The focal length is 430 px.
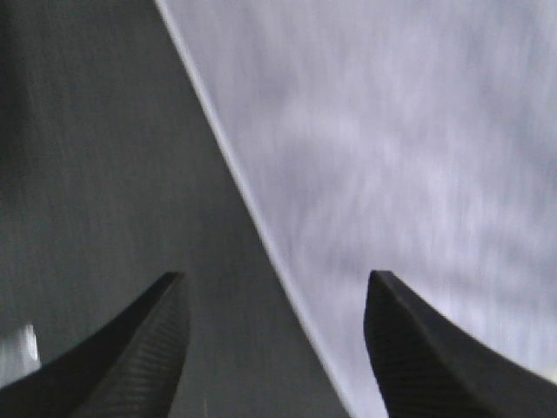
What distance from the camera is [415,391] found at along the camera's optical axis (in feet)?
0.29

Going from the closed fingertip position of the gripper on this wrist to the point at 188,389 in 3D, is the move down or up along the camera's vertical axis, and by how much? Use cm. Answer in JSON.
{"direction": "down", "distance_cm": 9.3}

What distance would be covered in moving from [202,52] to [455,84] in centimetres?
18.4

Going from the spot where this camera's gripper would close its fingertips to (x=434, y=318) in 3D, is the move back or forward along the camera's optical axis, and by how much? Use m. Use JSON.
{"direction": "back", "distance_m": 0.029}

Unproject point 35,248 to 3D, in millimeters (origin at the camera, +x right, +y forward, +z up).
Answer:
(-149, 268, -36)

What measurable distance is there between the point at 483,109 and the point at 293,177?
0.15m

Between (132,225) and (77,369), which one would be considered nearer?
(77,369)

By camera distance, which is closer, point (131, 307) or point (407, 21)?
point (131, 307)

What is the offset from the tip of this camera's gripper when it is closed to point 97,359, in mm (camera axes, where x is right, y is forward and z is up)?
(-31, -45, 2)

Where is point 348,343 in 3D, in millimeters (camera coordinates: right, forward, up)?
(48, 288, -102)

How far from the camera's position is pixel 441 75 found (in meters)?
0.32

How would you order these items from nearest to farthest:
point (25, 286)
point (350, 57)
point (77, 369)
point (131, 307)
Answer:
point (77, 369), point (131, 307), point (25, 286), point (350, 57)

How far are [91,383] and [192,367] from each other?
0.728 feet

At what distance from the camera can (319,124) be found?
30.1 cm

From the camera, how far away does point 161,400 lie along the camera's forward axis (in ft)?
0.32

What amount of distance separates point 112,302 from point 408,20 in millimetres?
282

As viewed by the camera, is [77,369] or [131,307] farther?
[131,307]

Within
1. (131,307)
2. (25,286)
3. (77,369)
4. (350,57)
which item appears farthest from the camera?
(350,57)

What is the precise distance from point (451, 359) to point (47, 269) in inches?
10.18

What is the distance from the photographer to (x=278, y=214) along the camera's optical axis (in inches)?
11.46

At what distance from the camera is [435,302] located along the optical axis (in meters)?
0.30

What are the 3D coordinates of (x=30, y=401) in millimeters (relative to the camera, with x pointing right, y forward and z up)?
(-35, 62, -30)

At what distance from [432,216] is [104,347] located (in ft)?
0.88

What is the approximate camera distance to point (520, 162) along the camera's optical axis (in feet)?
1.04

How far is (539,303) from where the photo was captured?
1.011ft

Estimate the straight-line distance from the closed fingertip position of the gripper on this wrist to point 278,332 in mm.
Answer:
173

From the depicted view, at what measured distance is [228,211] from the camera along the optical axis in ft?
0.94
